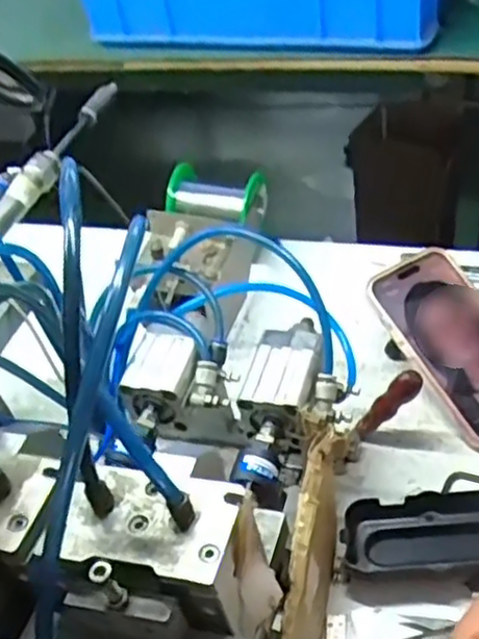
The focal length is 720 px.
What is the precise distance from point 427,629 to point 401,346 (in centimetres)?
20.2

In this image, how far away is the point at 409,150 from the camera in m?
1.544

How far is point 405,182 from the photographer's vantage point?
1.675m

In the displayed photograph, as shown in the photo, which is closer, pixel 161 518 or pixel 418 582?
pixel 161 518

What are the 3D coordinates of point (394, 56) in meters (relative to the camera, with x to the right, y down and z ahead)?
(0.128, -0.211, 0.610)

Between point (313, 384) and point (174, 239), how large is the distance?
0.220 metres

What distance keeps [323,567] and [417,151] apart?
1256 mm

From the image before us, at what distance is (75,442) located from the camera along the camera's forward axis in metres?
0.253

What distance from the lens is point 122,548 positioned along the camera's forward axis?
25.5cm

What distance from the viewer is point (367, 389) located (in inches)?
21.53

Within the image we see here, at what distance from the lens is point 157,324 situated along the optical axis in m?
0.474

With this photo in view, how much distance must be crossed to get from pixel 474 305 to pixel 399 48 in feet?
0.745

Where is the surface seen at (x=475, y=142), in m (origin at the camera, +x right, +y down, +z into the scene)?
(0.457, -0.338, 1.400)

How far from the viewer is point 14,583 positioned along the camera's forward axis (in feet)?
0.918

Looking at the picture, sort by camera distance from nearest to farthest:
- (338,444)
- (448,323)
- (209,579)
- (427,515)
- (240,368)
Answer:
(209,579)
(338,444)
(427,515)
(448,323)
(240,368)

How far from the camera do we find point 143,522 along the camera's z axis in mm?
264

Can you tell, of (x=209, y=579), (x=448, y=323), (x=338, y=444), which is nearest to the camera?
(x=209, y=579)

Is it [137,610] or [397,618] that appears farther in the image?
[397,618]

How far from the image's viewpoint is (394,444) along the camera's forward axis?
49.9cm

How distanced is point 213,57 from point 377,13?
145 mm

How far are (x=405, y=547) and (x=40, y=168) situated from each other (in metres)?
0.390

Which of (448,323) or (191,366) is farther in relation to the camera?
(448,323)

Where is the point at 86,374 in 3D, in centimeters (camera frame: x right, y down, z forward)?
(-5.3, 2.0, 25.9)
